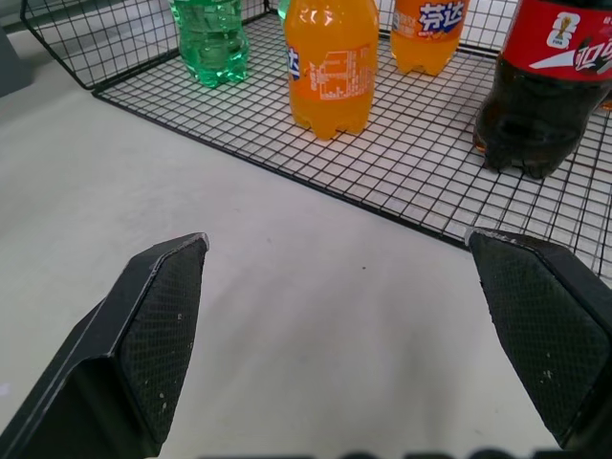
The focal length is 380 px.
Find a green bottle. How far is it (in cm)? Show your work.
Position in the image: (213, 47)
Opposite edges: (179, 46), (243, 34)
Apparent size = sqrt((243 - 179)^2 + (46 - 34)^2) = 65 px
Physical size: about 5.8 cm
Depth = focal length * physical size / apparent size = 380 * 5.8 / 65 = 33.9 cm
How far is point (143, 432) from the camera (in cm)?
6.5
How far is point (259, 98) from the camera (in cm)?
32.7
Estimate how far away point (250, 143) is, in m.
0.275
